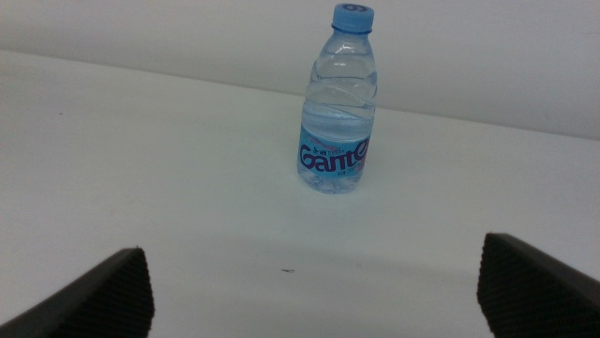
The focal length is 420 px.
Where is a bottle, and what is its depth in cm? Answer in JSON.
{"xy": [338, 109], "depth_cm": 34.2}
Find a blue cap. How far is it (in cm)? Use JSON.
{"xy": [352, 15], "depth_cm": 30.2}
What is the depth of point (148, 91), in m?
0.540
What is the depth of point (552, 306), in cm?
8.5
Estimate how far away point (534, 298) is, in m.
0.090
